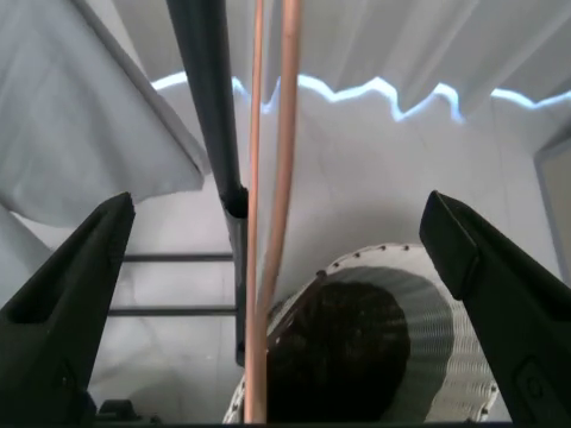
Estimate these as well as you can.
Q: What's the distance from my viewpoint to pixel [240, 73]?
A: 1.926 m
B: 3.451 m
C: 1.075 m
D: 6.185 m
A: C: 1.075 m
Q: is pixel [553, 215] more distant from the lens than pixel [346, 350]
A: No
B: Yes
A: B: Yes
Q: camera to pixel [311, 338] distance pls
A: 2.193 m
B: 1.013 m
A: B: 1.013 m
